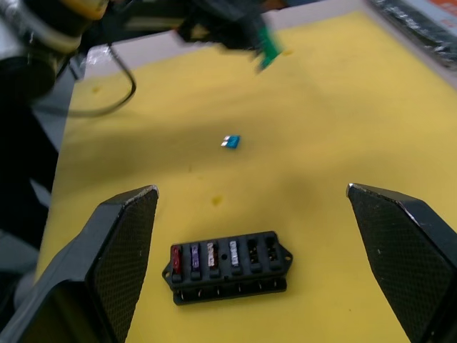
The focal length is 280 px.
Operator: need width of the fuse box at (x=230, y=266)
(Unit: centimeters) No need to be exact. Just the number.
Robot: 4
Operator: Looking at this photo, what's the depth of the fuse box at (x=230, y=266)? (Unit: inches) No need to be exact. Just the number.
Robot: 8
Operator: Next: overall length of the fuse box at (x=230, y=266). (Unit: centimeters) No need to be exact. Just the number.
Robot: 11
